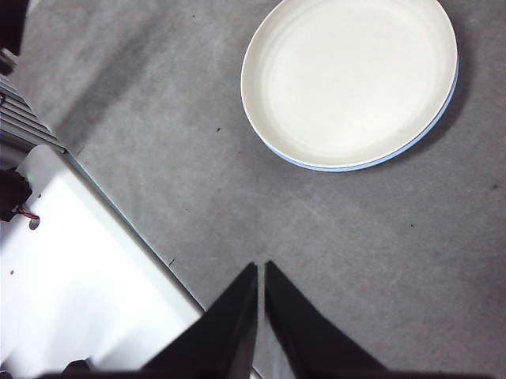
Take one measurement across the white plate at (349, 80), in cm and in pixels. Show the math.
Physical span ≈ 20.2 cm
Edge pixels: (241, 85), (455, 85)
Apparent span = 455 - 241 = 214 px
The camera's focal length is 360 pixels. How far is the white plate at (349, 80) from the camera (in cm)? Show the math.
Depth = focal length * physical span / apparent span = 360 * 20.2 / 214 = 34.0 cm
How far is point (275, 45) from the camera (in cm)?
39.9
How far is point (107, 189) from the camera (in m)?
0.44
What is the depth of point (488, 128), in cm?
30.9
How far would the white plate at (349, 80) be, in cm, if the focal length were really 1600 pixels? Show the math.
Depth = focal length * physical span / apparent span = 1600 * 20.2 / 214 = 151.0 cm
